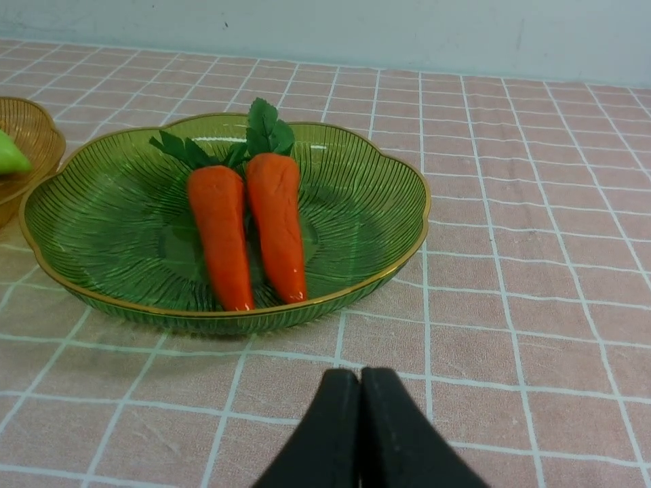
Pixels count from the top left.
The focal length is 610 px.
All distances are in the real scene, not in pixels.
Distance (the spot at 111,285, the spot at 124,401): 8.6 cm
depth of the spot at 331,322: 35.0 cm
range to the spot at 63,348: 32.5 cm
